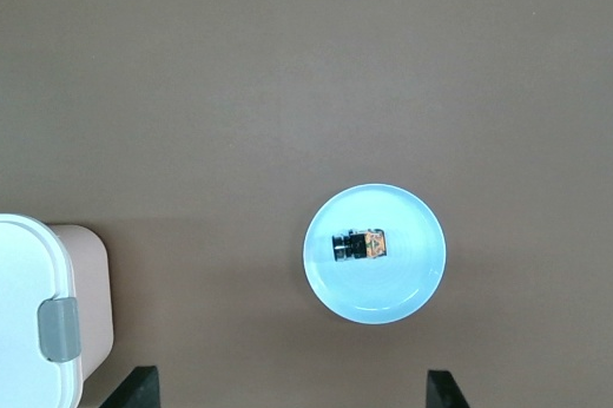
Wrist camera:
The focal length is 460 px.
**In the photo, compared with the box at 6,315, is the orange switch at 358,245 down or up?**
up

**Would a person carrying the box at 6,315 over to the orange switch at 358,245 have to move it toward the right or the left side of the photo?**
right

